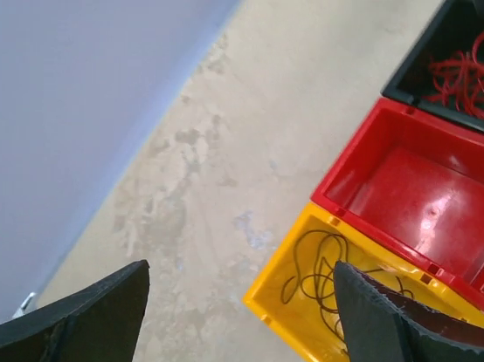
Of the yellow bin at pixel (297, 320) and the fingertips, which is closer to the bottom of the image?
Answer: the yellow bin at pixel (297, 320)
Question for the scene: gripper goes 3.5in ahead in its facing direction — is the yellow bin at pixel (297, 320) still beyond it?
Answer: no
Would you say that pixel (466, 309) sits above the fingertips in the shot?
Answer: no
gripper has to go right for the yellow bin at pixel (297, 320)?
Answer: yes
